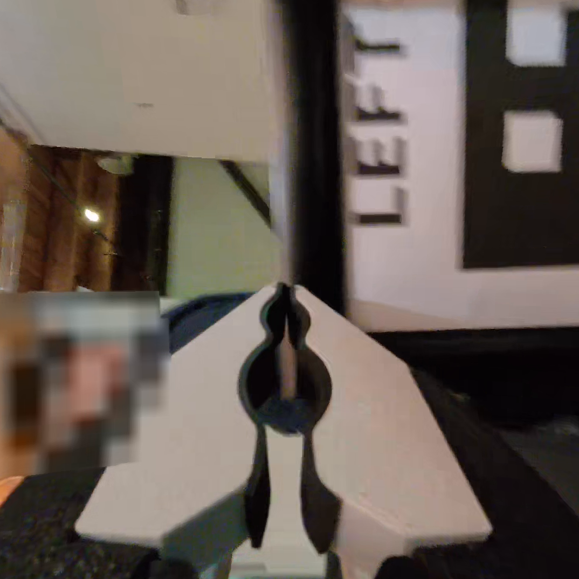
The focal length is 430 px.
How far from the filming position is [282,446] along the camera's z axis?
439.6 centimetres

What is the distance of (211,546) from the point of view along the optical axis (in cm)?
6.4

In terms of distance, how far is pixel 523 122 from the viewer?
172mm

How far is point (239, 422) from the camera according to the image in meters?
0.081

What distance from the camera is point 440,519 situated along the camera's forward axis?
63 millimetres

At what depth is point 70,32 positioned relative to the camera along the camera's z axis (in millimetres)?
2858

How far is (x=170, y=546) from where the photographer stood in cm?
5.9

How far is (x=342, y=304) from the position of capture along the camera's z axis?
0.169 m

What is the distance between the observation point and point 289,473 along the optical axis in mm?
4333
